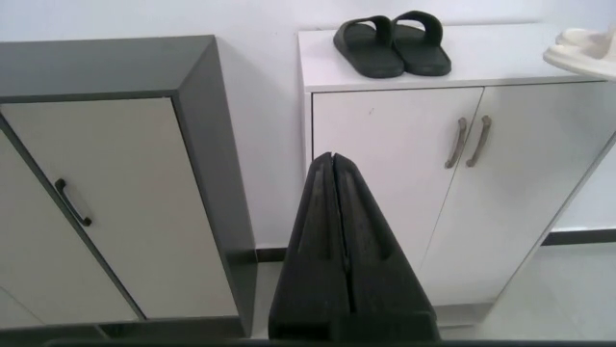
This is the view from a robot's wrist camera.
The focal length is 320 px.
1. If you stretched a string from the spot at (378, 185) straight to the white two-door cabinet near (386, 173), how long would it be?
Straight line: 2.8 cm.
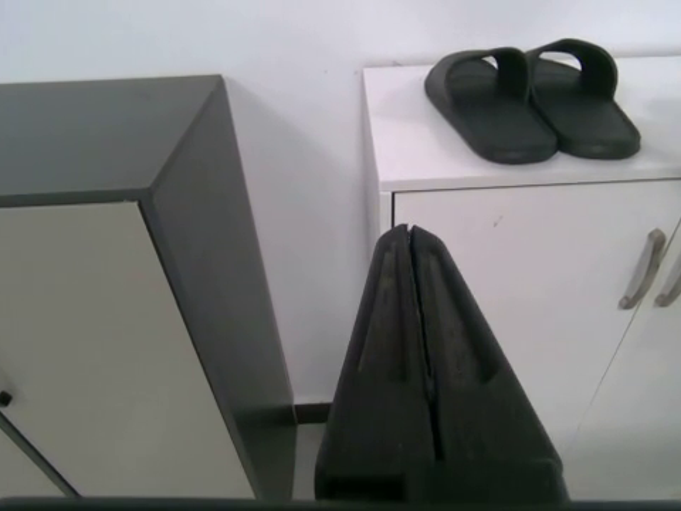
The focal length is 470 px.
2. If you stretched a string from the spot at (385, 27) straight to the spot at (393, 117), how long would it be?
Straight line: 13.1 cm.
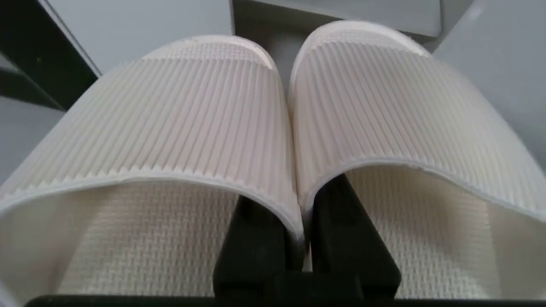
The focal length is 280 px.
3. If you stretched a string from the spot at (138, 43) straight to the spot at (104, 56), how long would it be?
Straight line: 6.9 cm.
